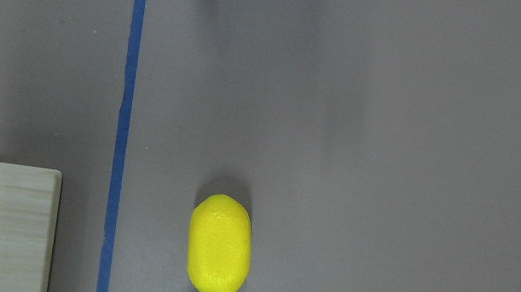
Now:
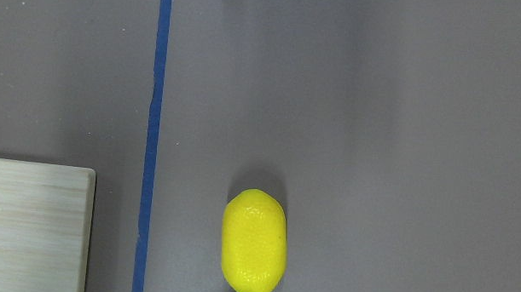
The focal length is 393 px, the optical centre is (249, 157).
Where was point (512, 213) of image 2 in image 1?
[455, 220]
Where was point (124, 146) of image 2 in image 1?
[92, 148]
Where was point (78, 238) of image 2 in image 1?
[43, 240]
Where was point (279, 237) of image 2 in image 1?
[244, 241]
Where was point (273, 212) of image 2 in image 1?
[239, 217]
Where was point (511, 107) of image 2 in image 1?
[458, 124]
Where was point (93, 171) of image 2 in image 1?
[59, 173]
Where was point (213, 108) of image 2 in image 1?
[183, 114]
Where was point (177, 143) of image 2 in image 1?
[146, 147]
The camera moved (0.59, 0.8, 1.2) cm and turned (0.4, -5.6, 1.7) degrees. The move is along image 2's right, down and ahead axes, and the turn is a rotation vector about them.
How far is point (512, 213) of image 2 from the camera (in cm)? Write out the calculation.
Same point in image 1: (455, 220)
Lens distortion: small
Corrected for the turn = (455, 220) rotated by (-0.4, 5.6, -1.7) degrees = (509, 220)
Disparity in y = 220 - 213 = 7 px, too small to triangulate
Depth: about 33.3 cm
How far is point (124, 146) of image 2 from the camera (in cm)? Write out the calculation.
Same point in image 1: (92, 148)
Lens distortion: small
Corrected for the turn = (92, 148) rotated by (-0.4, 5.6, -1.7) degrees = (135, 155)
Disparity in x = 135 - 124 = 11 px
Pixels from centre = 135 - 249 = -114 px
Depth = (focal length * move right - pixels from centre * move ahead) / disparity = (393 * 0.59 - (-114) * 1.2) / 11 = (231.87 - (-136.8)) / 11 = 368.67 / 11 = 33.5 cm
